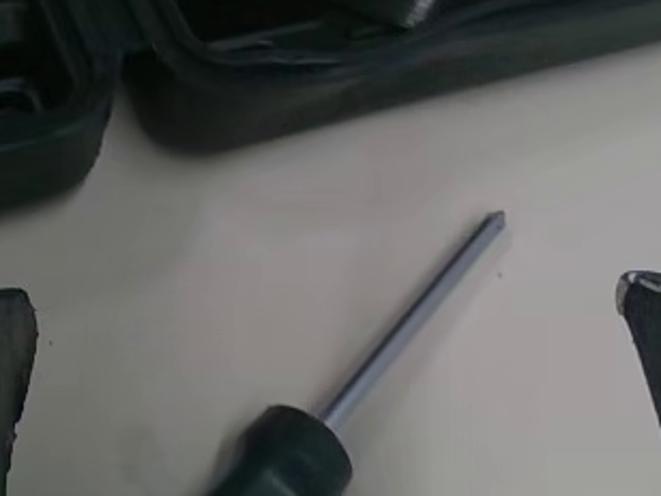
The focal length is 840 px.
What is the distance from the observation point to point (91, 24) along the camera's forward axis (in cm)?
15.9

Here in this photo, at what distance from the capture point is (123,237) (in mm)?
167

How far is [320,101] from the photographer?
0.178 metres

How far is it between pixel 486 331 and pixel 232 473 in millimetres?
66

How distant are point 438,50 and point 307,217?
1.83 inches

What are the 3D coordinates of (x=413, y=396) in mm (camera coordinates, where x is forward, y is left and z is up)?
(169, -16, -29)

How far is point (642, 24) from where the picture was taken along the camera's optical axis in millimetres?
226

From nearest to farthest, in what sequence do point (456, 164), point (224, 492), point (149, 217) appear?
point (224, 492) < point (149, 217) < point (456, 164)

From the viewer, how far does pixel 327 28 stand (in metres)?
0.199

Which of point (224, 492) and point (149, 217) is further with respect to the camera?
point (149, 217)

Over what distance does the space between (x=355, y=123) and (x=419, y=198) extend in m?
0.024

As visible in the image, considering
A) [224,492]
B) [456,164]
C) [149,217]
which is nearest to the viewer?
[224,492]

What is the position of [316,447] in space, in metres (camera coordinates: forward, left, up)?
(0.145, 0.003, -0.034)

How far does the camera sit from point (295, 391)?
0.533ft

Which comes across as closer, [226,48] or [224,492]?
[224,492]

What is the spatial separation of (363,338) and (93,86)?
0.072 m

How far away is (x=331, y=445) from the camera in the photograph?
0.147 meters

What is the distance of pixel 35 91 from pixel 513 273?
10.9 centimetres

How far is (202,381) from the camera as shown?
158 mm

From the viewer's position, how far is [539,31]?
7.96 inches

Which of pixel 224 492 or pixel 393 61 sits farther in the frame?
pixel 393 61

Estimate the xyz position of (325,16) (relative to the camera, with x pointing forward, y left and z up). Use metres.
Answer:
(0.201, 0.002, 0.056)

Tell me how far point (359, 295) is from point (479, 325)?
0.088 feet
